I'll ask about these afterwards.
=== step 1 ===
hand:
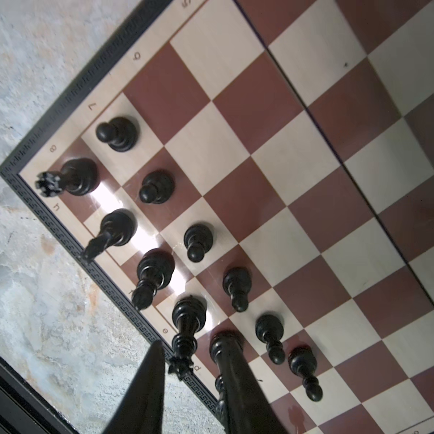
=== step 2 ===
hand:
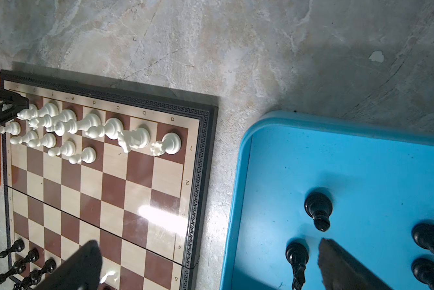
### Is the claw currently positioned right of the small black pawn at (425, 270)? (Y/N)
N

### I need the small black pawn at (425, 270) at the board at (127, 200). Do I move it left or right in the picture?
left

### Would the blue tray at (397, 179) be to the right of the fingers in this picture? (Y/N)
Y

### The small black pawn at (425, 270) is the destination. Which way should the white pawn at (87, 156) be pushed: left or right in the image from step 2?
right

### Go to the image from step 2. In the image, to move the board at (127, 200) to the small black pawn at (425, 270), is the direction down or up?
down

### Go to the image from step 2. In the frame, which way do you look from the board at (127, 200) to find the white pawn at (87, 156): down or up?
up

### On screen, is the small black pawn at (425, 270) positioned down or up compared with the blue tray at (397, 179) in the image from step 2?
down

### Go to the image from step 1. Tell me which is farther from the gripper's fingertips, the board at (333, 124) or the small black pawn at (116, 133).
the board

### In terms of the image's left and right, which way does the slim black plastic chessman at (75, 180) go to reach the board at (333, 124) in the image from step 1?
right

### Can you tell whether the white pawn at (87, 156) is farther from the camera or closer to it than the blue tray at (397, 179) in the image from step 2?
farther

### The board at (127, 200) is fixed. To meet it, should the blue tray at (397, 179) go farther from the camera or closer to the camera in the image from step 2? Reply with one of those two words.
farther

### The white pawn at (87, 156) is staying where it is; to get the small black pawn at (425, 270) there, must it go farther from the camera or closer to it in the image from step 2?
farther

